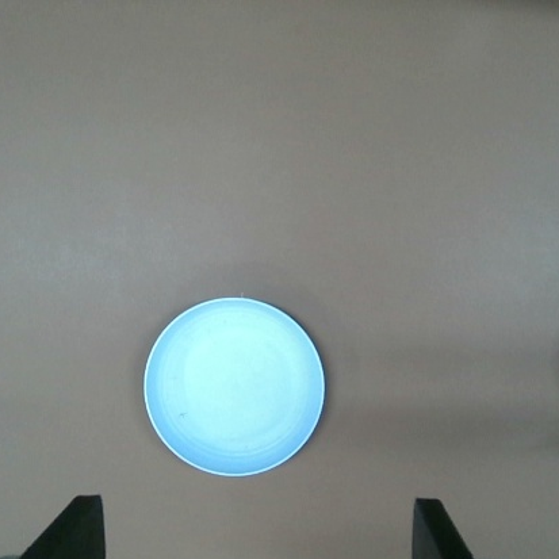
I want to know how far the blue plate seen at (234, 386) is from the camera. Measure in inches. Tell me briefly. Answer: Roughly 23.3 inches from the viewpoint.
Please work out how wide the blue plate seen at (234, 386) is. Measure in inches. Tell me briefly. Answer: 7.7 inches or so.
